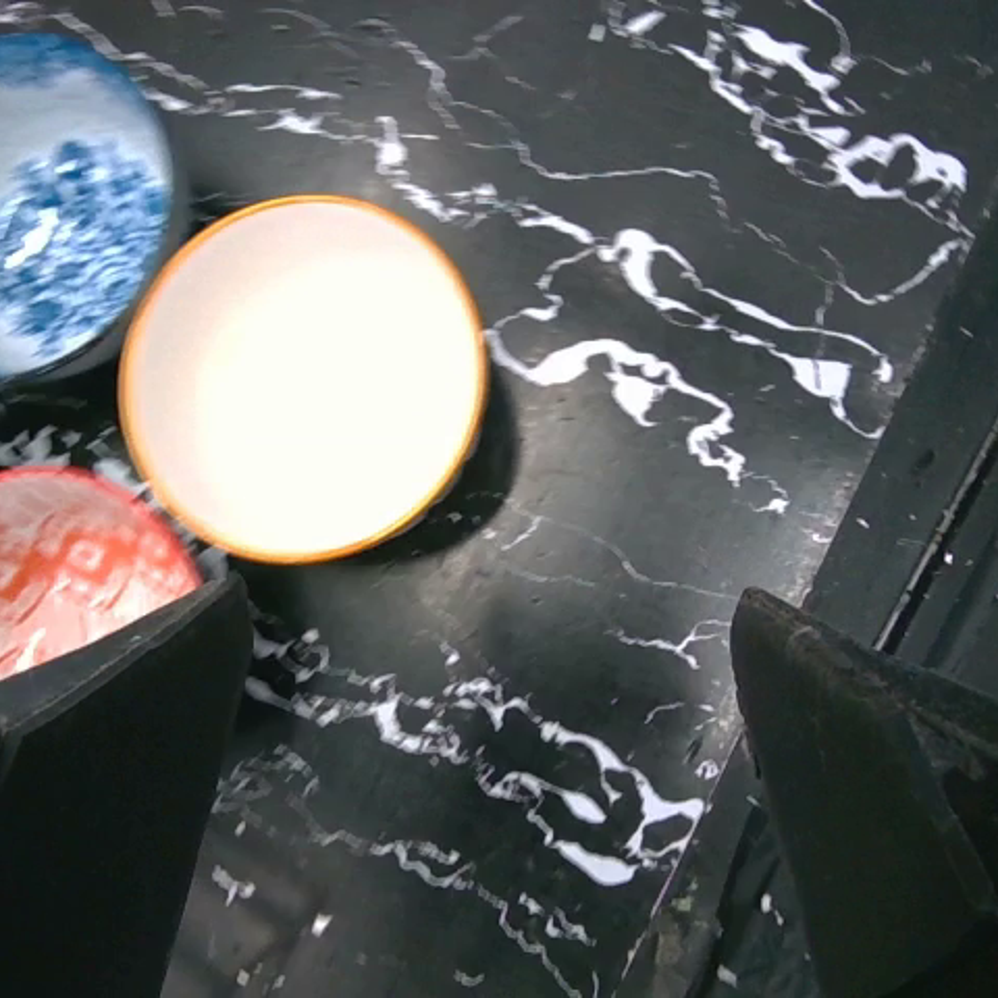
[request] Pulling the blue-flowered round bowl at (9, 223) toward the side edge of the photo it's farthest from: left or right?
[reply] Right.
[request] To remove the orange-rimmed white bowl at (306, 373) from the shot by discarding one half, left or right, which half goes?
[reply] Left.
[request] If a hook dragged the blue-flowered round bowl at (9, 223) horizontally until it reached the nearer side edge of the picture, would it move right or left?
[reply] Left.
